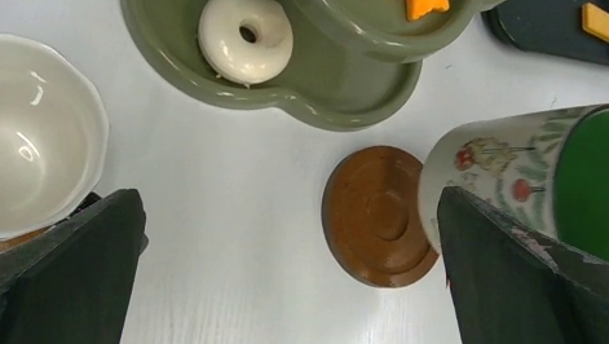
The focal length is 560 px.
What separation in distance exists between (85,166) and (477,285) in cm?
19.5

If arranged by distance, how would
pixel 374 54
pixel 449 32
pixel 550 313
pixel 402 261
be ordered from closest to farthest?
1. pixel 550 313
2. pixel 374 54
3. pixel 449 32
4. pixel 402 261

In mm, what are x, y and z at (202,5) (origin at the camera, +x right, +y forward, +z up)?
(-73, 391, 119)

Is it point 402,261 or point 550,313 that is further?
point 402,261

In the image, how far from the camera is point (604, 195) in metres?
0.310

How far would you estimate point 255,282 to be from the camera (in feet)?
1.275

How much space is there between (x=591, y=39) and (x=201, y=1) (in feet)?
1.477

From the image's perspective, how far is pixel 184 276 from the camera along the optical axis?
0.367m

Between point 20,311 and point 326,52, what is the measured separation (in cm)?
37.5

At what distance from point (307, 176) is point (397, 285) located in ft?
0.352

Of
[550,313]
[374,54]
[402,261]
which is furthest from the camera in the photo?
[402,261]

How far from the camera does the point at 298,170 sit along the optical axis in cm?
41.7

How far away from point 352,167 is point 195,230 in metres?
0.129

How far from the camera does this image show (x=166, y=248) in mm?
364

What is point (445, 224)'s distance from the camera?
14.2 centimetres

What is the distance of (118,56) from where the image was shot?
368 millimetres

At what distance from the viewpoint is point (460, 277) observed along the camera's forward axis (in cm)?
13.2

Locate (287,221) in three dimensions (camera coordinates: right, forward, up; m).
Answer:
(-0.012, 0.407, -0.035)

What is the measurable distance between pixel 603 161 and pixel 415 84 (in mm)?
191

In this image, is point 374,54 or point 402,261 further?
point 402,261

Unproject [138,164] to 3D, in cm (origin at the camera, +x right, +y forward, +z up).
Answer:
(-10.8, 36.4, 0.5)

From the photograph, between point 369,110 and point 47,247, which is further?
point 369,110

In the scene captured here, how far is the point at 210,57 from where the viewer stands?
370mm
